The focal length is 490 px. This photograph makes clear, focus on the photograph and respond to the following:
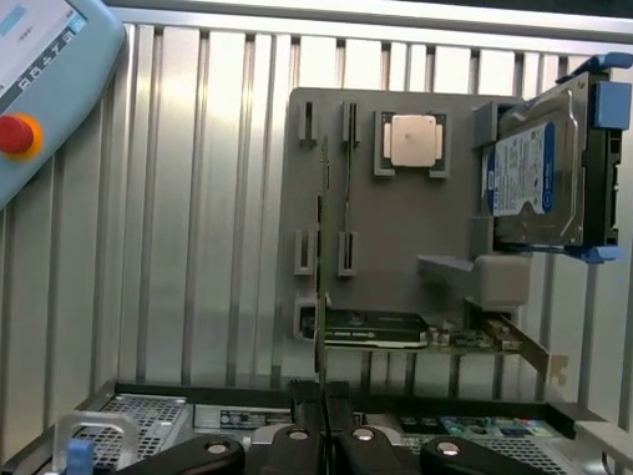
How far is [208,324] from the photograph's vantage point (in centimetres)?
42.6

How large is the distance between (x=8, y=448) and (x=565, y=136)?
0.504m

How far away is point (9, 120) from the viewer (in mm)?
363

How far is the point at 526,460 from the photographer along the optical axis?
351 millimetres

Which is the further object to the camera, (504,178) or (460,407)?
(460,407)

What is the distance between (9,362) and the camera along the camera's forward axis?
16.38 inches

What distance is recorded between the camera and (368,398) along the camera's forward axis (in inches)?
16.68

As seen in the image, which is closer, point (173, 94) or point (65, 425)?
point (65, 425)

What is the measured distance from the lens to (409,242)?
430 mm

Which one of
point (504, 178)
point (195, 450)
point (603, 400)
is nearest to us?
point (195, 450)

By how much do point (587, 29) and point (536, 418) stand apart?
34.7 cm

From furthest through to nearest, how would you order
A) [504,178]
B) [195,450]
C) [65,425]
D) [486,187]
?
[486,187], [504,178], [65,425], [195,450]

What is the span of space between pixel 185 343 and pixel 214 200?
12.8 centimetres

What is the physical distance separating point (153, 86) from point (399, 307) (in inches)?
11.30

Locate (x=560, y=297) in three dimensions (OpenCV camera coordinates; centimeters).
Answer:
(21.9, 5.4, 44.7)

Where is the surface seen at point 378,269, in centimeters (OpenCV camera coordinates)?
(5.3, 2.8, 42.8)

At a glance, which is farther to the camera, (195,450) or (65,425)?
(65,425)

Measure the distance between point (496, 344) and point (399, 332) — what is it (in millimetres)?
76

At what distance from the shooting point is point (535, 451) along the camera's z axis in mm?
365

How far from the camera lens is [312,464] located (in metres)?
0.093

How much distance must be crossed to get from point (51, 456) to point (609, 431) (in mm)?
395

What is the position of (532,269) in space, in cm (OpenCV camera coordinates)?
(19.4, 2.9, 44.6)

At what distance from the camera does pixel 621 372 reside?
1.481 ft
